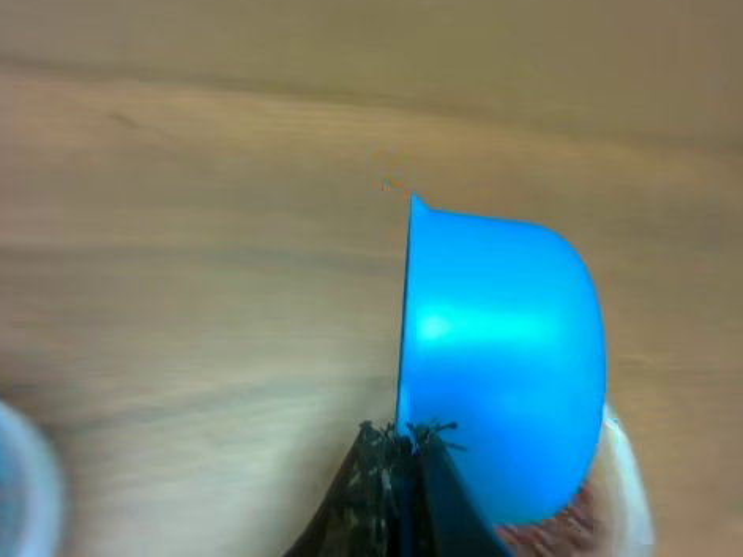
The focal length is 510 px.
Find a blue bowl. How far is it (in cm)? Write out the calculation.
Pixel: (502, 358)
Endpoints: (402, 356), (605, 369)
Span in pixels = sqrt((605 - 402)^2 + (369 - 356)^2) = 203 px
Real span: about 4.4 cm
Distance from the camera = focal length * real span / span in pixels = 510 * 4.4 / 203 = 11.1 cm
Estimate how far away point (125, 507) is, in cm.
28.1
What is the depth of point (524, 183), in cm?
46.7
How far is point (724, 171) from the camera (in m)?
0.549
